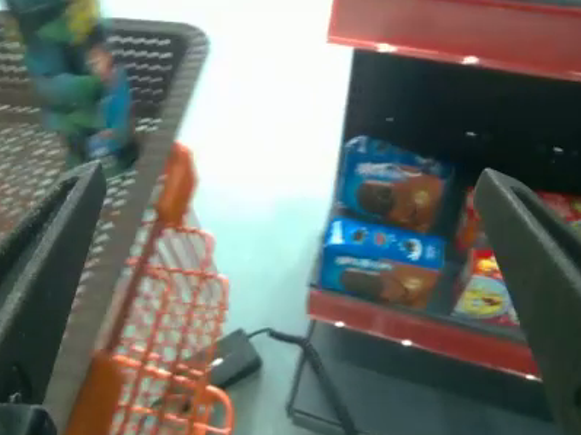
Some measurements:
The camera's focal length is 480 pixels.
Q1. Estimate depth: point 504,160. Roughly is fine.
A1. 0.67 metres.

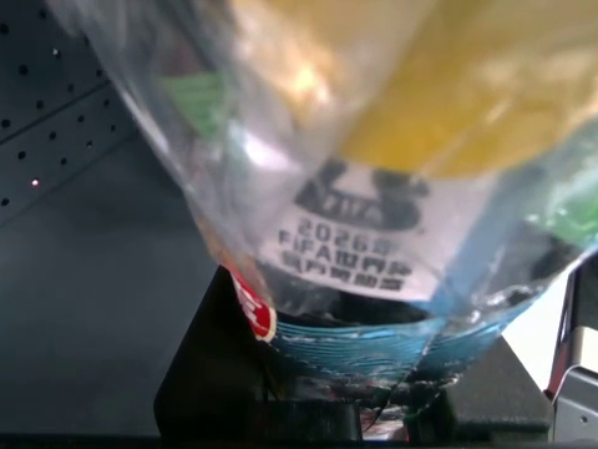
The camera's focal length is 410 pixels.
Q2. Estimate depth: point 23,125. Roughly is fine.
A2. 0.27 metres.

